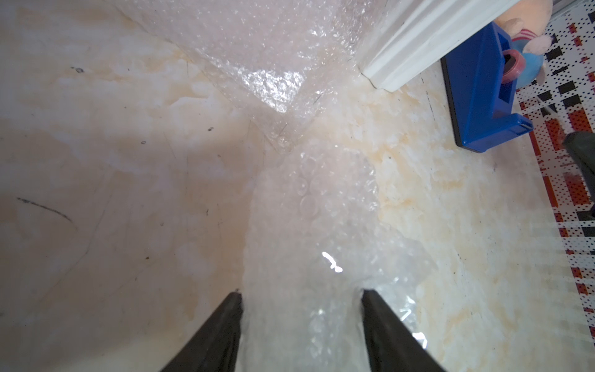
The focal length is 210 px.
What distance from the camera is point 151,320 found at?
4.52 inches

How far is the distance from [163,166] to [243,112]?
0.066 m

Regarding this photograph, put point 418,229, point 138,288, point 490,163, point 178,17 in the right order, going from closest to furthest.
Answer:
1. point 138,288
2. point 178,17
3. point 418,229
4. point 490,163

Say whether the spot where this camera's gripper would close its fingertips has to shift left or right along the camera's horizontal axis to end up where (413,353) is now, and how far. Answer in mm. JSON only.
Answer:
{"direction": "right", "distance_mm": 33}

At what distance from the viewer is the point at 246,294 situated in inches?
5.42

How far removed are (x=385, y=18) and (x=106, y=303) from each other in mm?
281

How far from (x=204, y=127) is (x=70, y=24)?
0.300 feet

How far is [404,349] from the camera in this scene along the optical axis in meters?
0.062

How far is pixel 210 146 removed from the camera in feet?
0.483

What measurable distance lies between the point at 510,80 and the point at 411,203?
22.4 centimetres

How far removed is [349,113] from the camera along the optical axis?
215 millimetres

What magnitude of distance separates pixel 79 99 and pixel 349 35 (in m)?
0.224

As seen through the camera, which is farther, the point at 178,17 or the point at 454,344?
the point at 454,344

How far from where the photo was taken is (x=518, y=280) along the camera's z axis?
298mm

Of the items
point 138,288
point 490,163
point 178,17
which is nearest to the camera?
point 138,288

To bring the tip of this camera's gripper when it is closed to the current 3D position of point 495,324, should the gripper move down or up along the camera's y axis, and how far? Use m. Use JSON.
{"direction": "down", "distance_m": 0.109}

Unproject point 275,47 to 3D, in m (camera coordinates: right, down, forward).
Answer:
(-0.018, -0.096, 0.156)

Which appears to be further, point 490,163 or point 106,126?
point 490,163

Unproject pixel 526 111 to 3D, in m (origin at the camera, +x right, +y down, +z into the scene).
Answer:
(0.544, -0.162, 0.498)

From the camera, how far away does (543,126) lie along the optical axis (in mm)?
474

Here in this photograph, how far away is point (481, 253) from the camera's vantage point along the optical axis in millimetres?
271

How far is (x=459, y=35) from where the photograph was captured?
180mm

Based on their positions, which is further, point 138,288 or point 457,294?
point 457,294

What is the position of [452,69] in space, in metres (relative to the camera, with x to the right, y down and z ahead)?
(0.230, -0.162, 0.314)

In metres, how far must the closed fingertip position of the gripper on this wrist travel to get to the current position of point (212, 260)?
0.068

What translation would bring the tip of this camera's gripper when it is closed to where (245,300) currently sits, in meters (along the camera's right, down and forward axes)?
(-0.035, 0.021, 0.041)
